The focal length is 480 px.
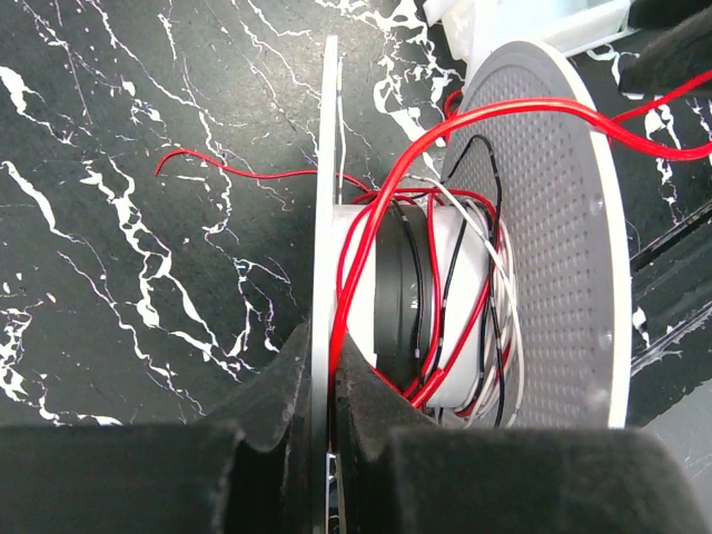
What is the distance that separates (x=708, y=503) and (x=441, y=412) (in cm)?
41.0

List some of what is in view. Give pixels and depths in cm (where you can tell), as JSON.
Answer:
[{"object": "spool", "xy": [550, 223], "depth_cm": 13.3}, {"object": "cables", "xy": [580, 104]}]

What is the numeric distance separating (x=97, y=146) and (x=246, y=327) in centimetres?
15.3

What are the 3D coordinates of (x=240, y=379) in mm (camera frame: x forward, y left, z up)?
(342, 83, -81)

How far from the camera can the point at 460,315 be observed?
16.3 cm

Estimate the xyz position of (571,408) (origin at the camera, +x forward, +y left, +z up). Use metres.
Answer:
(0.119, -0.052, -0.035)

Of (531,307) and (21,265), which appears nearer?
(531,307)

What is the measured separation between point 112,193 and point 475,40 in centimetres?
24.3

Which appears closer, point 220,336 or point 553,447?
point 553,447

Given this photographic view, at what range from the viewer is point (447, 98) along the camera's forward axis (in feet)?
1.07

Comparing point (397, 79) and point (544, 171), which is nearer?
point (544, 171)

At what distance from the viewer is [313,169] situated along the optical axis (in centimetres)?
32.2

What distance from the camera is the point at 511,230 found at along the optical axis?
159 mm

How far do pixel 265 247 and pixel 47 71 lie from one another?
0.564ft

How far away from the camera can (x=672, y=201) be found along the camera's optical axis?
0.37 metres

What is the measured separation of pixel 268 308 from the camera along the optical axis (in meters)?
0.34

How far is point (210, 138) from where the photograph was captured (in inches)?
12.13

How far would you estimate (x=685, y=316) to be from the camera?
0.39 meters
